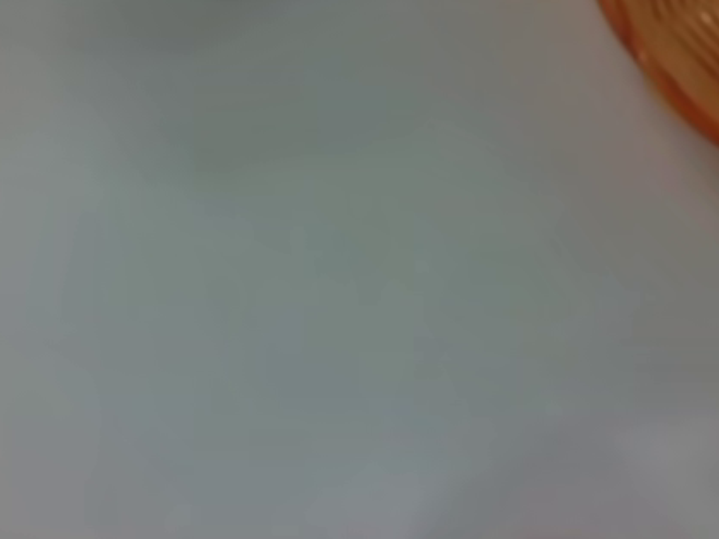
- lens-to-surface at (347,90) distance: 0.273 meters
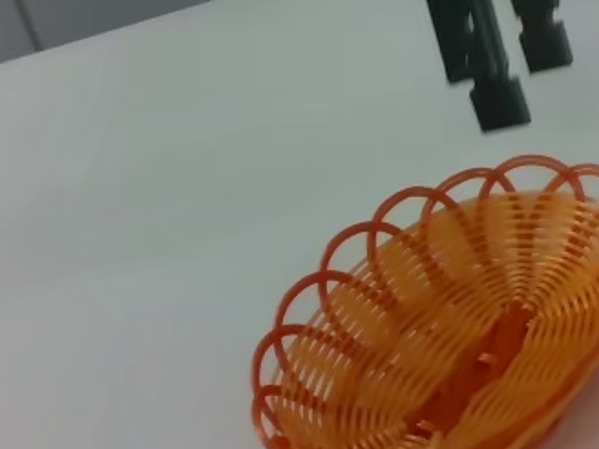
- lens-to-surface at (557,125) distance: 0.554 meters
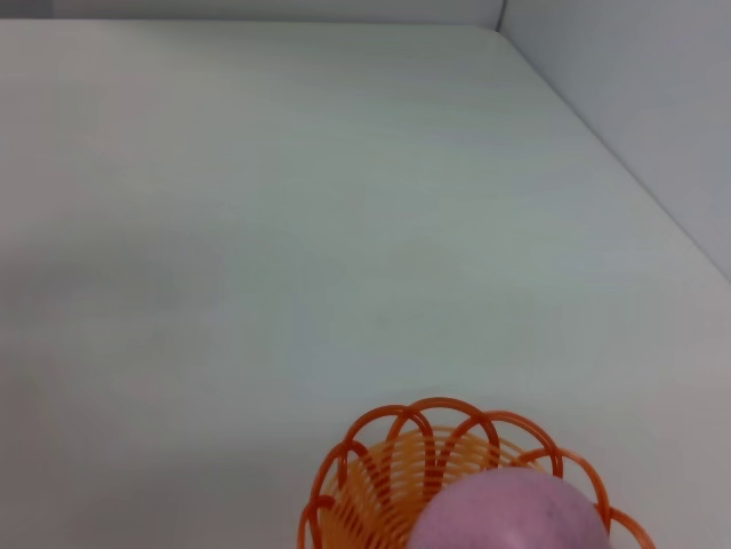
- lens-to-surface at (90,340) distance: 0.330 meters
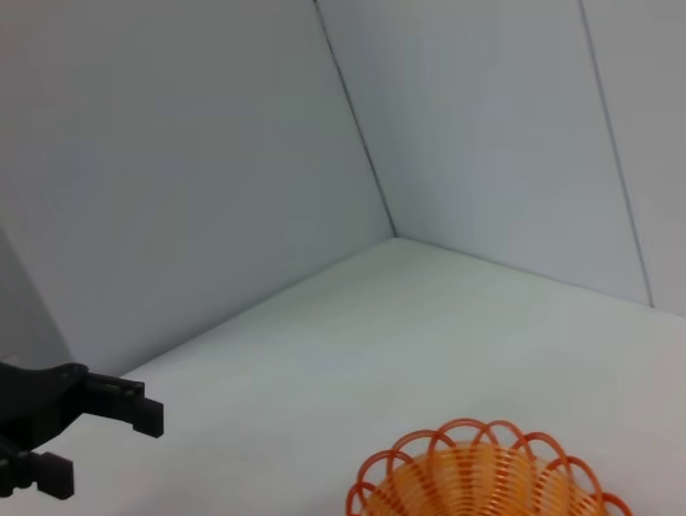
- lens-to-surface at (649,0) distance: 0.472 meters
